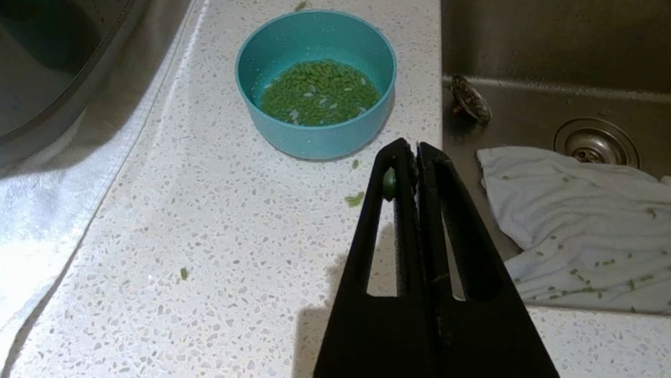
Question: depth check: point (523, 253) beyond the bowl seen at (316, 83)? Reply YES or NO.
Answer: YES

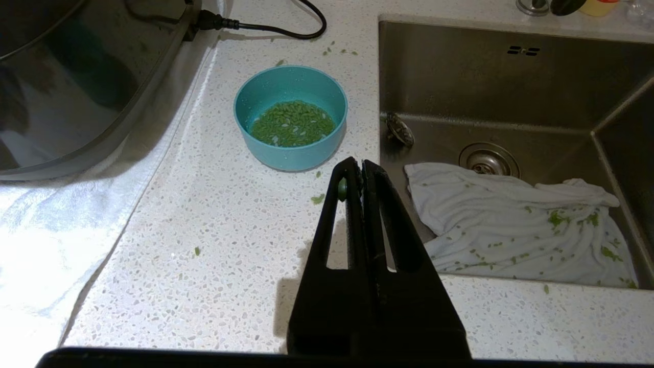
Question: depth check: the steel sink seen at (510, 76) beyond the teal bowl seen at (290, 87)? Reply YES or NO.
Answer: YES

